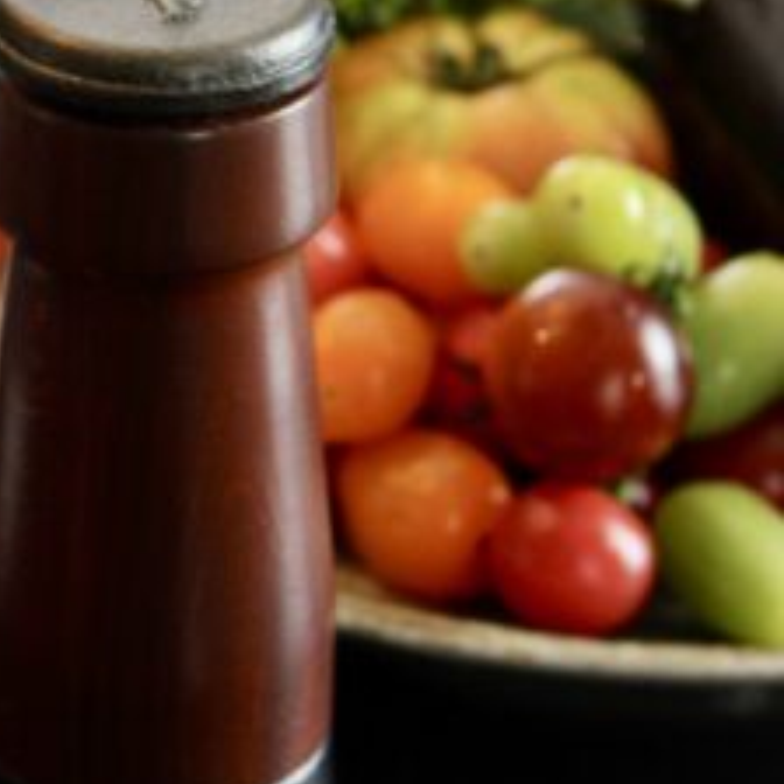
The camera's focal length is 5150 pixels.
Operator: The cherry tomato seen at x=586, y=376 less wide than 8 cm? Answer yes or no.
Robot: yes
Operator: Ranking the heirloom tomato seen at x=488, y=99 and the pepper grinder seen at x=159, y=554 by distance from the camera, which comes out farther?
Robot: the heirloom tomato
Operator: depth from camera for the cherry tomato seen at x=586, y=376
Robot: 96.6 cm
